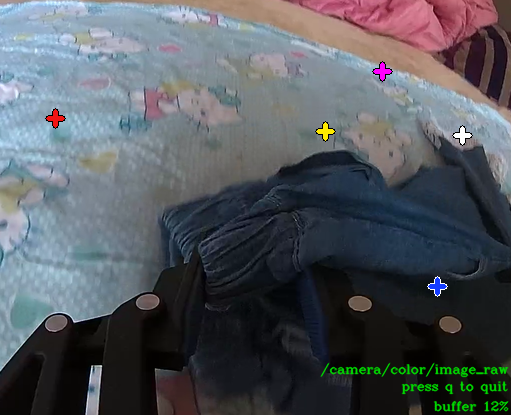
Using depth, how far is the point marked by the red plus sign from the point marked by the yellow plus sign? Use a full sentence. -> Between the point marked by the red plus sign and the point marked by the yellow plus sign, the distance is 28.8cm.
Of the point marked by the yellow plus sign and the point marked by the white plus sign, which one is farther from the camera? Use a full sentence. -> From the camera's viewpoint, the farther of the point marked by the white plus sign and the point marked by the yellow plus sign is the point marked by the white plus sign.
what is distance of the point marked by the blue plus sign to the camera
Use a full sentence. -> The range from the camera to the point marked by the blue plus sign is 19.4cm.
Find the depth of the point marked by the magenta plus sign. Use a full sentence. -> The scene depth at the point marked by the magenta plus sign is 53.5cm.
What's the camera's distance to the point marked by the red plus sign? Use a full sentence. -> From the viewpoint of this photo, the point marked by the red plus sign is 23.6cm away.
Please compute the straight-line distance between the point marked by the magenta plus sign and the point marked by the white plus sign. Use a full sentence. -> A straight line from the point marked by the magenta plus sign to the point marked by the white plus sign would be 20.4cm long.
